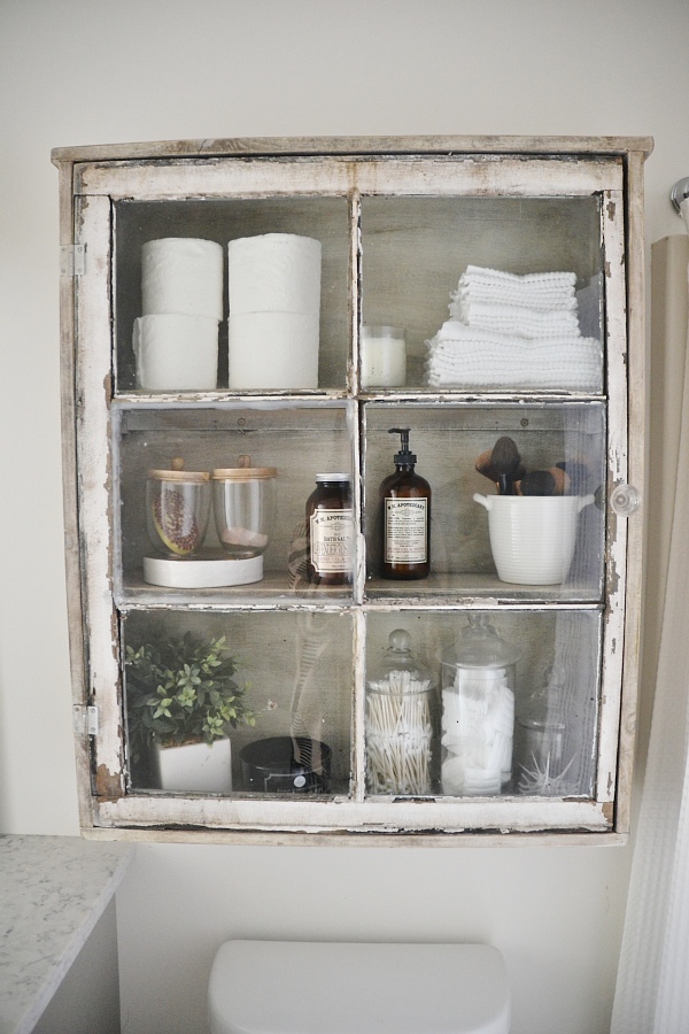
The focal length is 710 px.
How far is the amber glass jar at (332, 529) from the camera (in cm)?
113.7
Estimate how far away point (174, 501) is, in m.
1.153
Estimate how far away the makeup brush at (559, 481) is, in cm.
113.3
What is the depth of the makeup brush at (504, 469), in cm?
115.8
